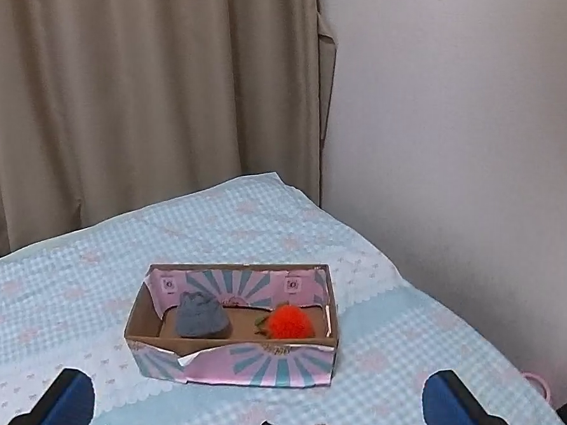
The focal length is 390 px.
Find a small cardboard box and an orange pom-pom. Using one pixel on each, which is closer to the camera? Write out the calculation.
Small cardboard box: at (249, 291), depth ≈ 67.2 cm
Orange pom-pom: at (288, 323), depth ≈ 59.5 cm
Compare the depths: 59.5 < 67.2
Answer: orange pom-pom
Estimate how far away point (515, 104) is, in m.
0.53
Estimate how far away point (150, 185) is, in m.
1.04
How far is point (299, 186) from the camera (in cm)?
122.8
